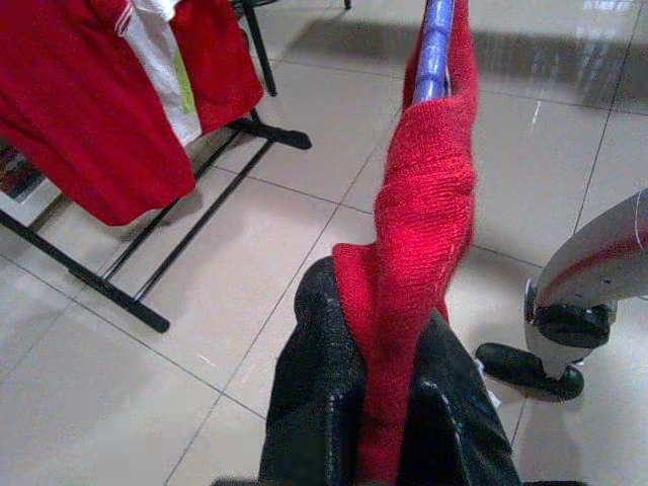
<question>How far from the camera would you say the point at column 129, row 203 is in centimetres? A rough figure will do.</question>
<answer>97</answer>
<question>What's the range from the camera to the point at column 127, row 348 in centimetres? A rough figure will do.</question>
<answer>96</answer>
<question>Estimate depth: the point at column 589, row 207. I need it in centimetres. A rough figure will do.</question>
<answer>96</answer>
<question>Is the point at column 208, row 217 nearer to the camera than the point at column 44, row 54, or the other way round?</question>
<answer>point at column 44, row 54</answer>
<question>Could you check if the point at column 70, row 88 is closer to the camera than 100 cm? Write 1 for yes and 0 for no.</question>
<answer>1</answer>
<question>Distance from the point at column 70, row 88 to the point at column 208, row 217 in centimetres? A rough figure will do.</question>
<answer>46</answer>
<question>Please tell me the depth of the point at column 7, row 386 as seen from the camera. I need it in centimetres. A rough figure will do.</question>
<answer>96</answer>
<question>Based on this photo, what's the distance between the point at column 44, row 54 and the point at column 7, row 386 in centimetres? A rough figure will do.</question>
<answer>76</answer>
